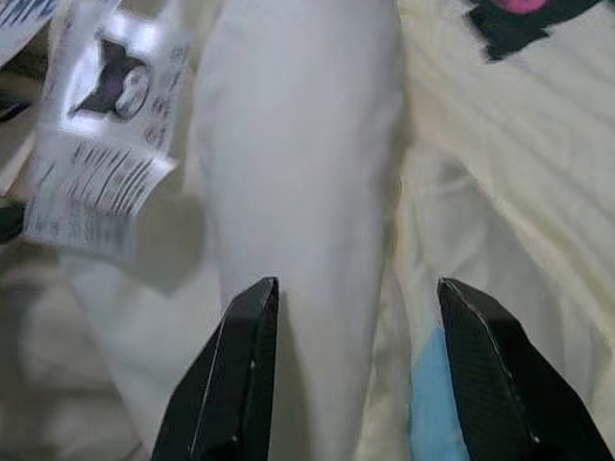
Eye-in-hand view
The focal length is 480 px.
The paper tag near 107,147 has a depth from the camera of 199 mm.
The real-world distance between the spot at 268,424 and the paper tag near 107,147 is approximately 152 mm.
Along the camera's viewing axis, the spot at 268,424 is 88 mm out.
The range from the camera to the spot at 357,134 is 146 mm.
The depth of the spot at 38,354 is 301 mm.
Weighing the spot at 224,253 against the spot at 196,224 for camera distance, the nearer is the spot at 224,253.
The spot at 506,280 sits 154 mm from the camera.
